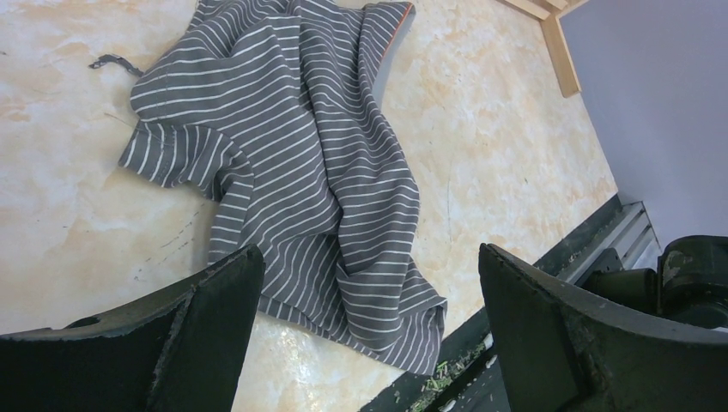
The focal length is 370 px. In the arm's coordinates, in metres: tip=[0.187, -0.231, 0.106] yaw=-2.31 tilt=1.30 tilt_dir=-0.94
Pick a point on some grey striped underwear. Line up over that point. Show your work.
Grey striped underwear: at (263, 128)
Spot straight below the gripper: (287, 282)
Gap right in the picture ~ -0.029 m
Gap up in the picture ~ 0.083 m
Picture right, in the arm's axes = (cos(yaw), sin(yaw)) = (cos(-2.31), sin(-2.31)) = (-0.674, -0.739)
Picture up, in the arm's axes = (-sin(yaw), cos(yaw)) = (0.739, -0.674)
Move = gap right * picture right + gap up * picture up = -0.029 * (-0.674, -0.739) + 0.083 * (0.739, -0.674) = (0.081, -0.035) m
Goal = tip + move = (0.187, -0.231) + (0.081, -0.035) = (0.268, -0.266) m
Length of the move = sqrt(0.081**2 + (-0.035)**2) = 0.088 m
Lined up before the move (within 0.02 m)? 0.088 >= 0.02, so no
